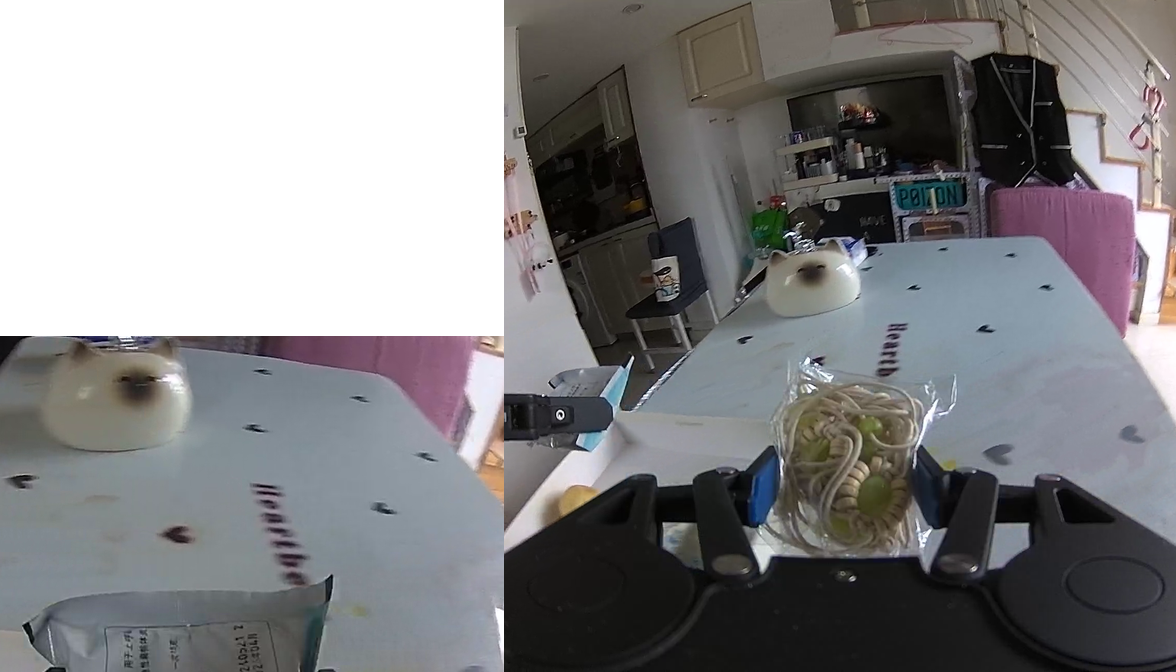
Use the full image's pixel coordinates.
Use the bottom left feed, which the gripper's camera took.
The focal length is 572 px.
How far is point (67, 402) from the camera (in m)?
0.598
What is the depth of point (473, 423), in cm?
213.3
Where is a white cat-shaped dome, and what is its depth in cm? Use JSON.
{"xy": [116, 402], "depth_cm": 59.7}
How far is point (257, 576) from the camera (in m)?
0.486
